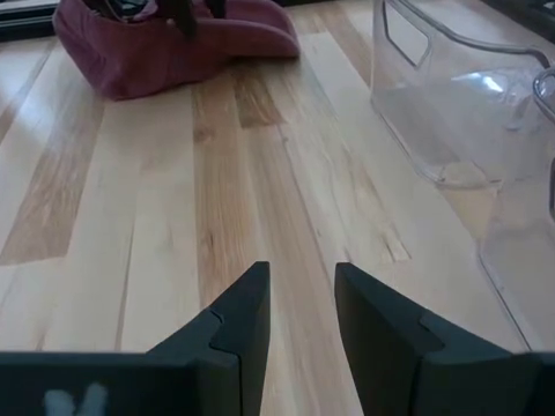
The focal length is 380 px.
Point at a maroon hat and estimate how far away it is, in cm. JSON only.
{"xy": [133, 53], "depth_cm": 34.8}
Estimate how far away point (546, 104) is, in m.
0.153
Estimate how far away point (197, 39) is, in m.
0.364
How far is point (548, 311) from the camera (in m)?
0.202
